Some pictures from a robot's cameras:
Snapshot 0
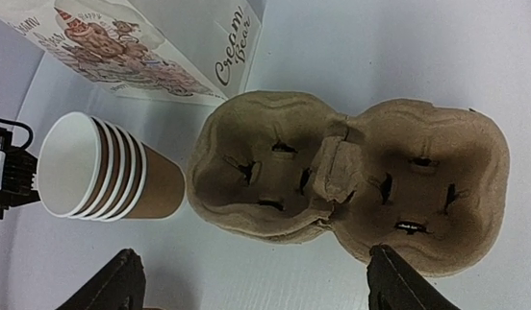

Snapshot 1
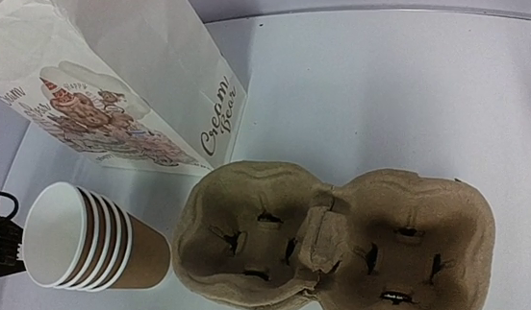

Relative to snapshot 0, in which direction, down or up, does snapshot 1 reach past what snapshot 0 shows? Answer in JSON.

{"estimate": "up"}

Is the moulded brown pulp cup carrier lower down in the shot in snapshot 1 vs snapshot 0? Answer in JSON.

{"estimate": "yes"}

